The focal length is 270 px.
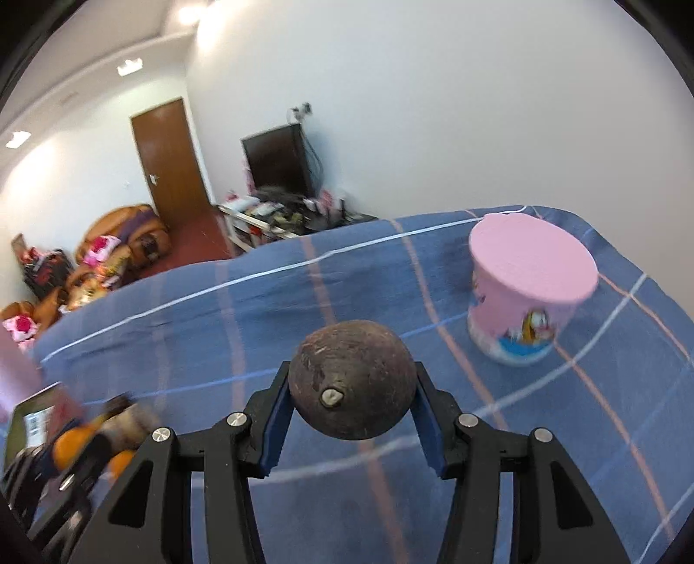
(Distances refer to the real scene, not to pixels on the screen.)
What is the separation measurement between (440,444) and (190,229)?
4.090m

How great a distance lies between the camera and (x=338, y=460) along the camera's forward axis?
14.4 centimetres

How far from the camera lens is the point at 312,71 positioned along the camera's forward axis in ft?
3.349

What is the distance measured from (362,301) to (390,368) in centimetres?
15.2

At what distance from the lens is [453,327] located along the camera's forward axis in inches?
8.70

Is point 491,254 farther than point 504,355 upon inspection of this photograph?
No

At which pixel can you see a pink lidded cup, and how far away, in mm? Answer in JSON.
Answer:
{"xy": [528, 277], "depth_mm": 137}

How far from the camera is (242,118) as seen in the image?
1.779 meters

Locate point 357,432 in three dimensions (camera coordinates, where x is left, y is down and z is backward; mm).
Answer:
(-3, 46, -83)

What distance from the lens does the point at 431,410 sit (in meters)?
0.080

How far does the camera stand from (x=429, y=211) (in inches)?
41.05

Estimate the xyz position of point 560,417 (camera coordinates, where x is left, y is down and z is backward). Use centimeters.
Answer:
(-15.1, 8.5, -13.2)

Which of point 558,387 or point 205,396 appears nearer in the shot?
point 558,387

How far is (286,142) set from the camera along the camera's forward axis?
127.1 centimetres

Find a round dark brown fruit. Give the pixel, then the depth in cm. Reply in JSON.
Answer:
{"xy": [351, 386], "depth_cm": 8.1}

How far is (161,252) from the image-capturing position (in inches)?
99.16

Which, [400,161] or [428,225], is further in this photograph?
[400,161]

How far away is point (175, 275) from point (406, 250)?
246 mm

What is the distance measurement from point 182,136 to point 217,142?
1183 millimetres
